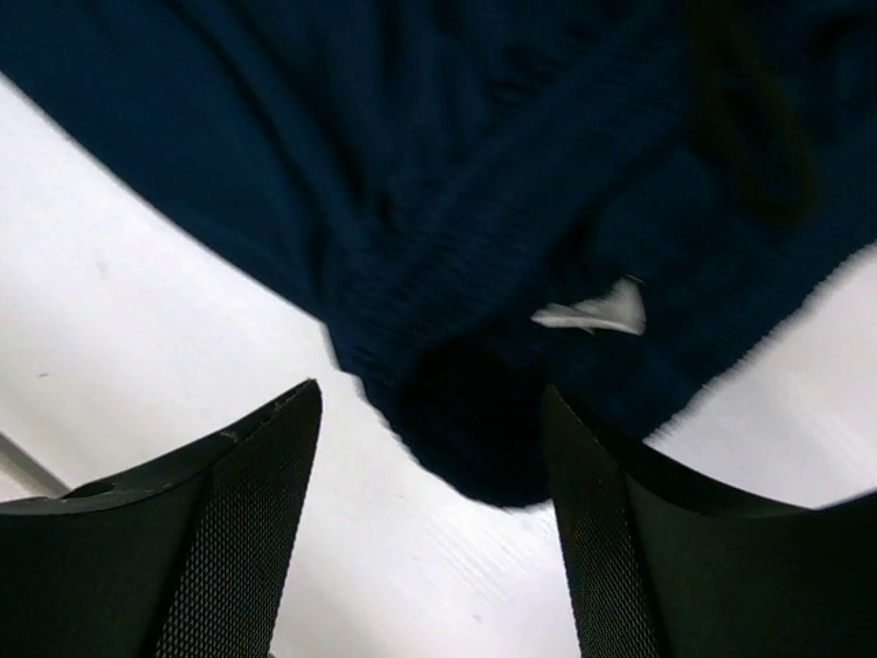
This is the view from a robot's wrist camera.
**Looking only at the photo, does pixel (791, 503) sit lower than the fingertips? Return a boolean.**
True.

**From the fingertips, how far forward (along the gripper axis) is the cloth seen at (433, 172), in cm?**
Approximately 7.0 cm.

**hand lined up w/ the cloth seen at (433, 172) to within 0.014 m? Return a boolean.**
false

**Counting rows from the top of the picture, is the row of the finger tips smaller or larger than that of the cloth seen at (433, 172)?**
Larger.

